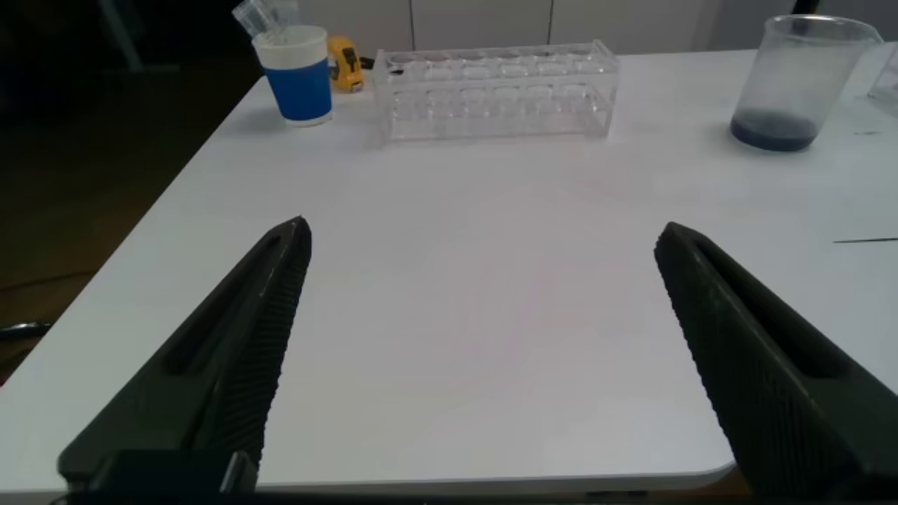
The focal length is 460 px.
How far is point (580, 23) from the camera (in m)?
1.22
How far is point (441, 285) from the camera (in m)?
0.31
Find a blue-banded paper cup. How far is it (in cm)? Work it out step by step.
Pixel: (291, 54)
Opposite edges: (289, 27), (296, 125)
Apparent size = √((296 − 289)² + (125 − 27)²) = 98 px
Real size ≈ 10.6 cm
Distance = focal length × real size ÷ apparent size = 460 × 10.6 ÷ 98 = 49.8 cm
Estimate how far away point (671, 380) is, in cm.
24.6
